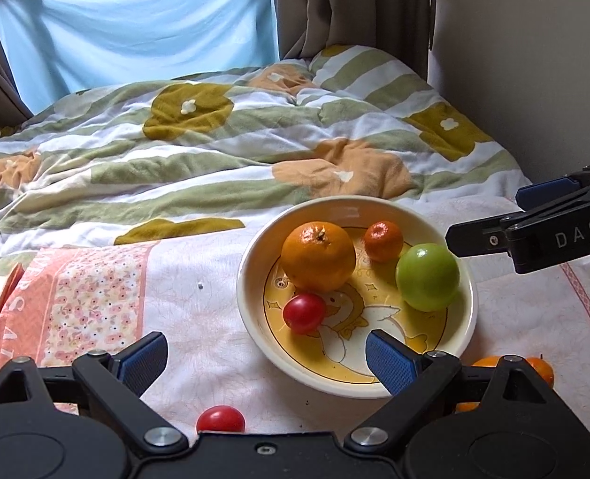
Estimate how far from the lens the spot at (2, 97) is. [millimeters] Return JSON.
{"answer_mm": 981}
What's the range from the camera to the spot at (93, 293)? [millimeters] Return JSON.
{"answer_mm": 309}
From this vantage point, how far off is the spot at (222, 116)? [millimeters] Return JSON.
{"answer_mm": 826}
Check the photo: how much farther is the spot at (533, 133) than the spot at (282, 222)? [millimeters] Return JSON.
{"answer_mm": 506}
